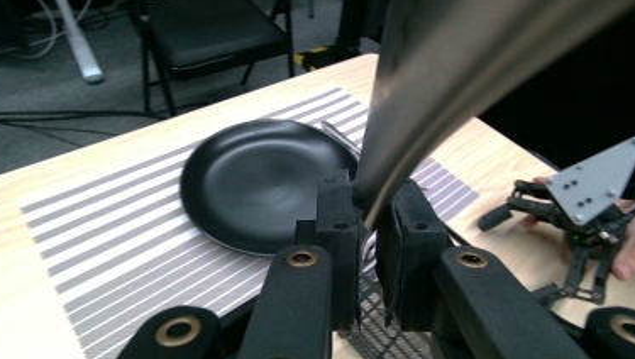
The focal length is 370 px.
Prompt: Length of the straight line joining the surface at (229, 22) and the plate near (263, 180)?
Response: 887 mm

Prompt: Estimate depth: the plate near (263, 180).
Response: 446 mm

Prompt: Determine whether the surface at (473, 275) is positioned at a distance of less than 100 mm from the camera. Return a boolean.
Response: true

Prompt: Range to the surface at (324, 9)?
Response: 2247 mm

